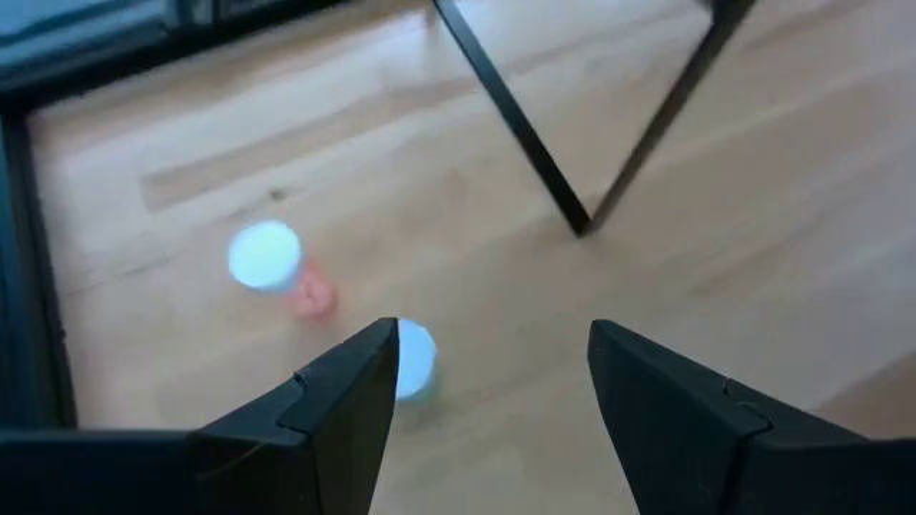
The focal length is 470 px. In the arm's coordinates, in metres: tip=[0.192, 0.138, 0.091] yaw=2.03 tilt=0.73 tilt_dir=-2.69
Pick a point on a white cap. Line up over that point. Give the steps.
White cap: pixel (265, 249)
Going straight down, the gripper lands at: (485, 391)
Error right in the image ≈ -0.081 m
Error up in the image ≈ 0.043 m
Image right, in the arm's axes = (cos(yaw), sin(yaw)) = (cos(2.03), sin(2.03)) = (-0.443, 0.896)
Image up, in the arm's axes = (-sin(yaw), cos(yaw)) = (-0.896, -0.443)
Move = error right * image right + error up * image up = -0.081 * (-0.443, 0.896) + 0.043 * (-0.896, -0.443) = (-0.003, -0.092) m
Target = tip + move = (0.192, 0.138) + (-0.003, -0.092) = (0.189, 0.046) m
Distance to move = sqrt((-0.003)^2 + (-0.092)^2) = 0.092 m
Already lined up (within 0.02 m)? 0.092 >= 0.02, so no
